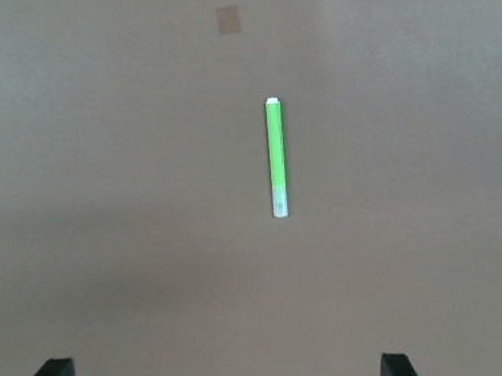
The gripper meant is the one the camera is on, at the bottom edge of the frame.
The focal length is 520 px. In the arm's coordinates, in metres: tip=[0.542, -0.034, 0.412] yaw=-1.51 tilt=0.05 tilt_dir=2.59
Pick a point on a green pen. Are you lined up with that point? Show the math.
Green pen: pixel (275, 158)
Where the gripper would land: (265, 177)
Offset right in the image: about 0.012 m
Offset up in the image: about 0.021 m
Image right, in the arm's axes = (cos(yaw), sin(yaw)) = (cos(-1.51), sin(-1.51)) = (0.061, -0.998)
Image up, in the arm's axes = (-sin(yaw), cos(yaw)) = (0.998, 0.061)
Move = offset right * image right + offset up * image up = 0.012 * (0.061, -0.998) + 0.021 * (0.998, 0.061) = (0.022, -0.011) m
Target = tip + move = (0.542, -0.034) + (0.022, -0.011) = (0.564, -0.045) m
Distance to move = sqrt(0.022^2 + (-0.011)^2) = 0.025 m
Lined up (within 0.02 m)? 0.025 >= 0.02, so no
